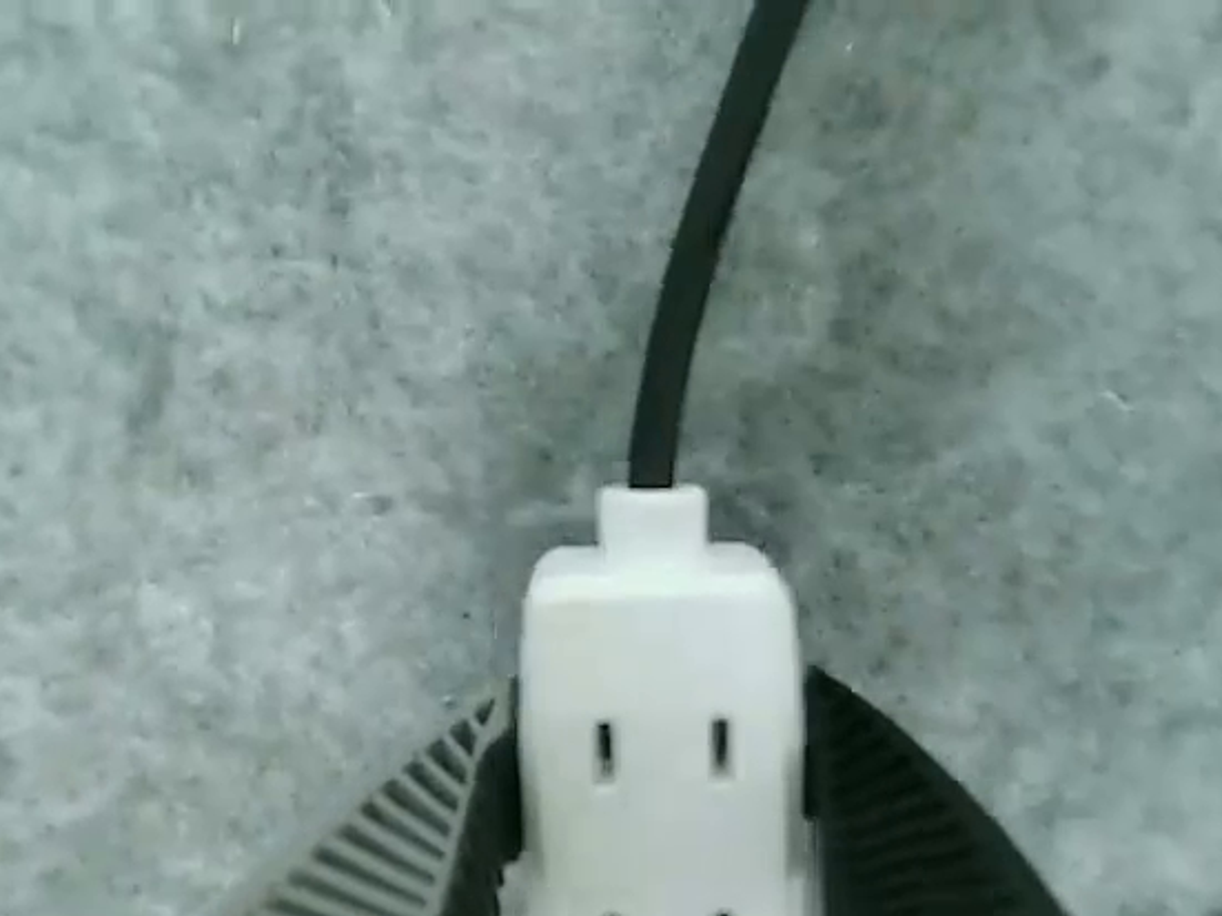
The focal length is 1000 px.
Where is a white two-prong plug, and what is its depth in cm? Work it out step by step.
Location: (662, 655)
Edges: (519, 752), (801, 744)
Apparent size = √((801 - 519)² + (752 - 744)²) = 282 px
Physical size ≈ 3.1 cm
Depth = focal length · physical size / apparent size = 1000 · 3.1 / 282 = 11.0 cm
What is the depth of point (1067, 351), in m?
0.142
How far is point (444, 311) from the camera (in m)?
0.130
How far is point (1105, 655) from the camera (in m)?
0.152
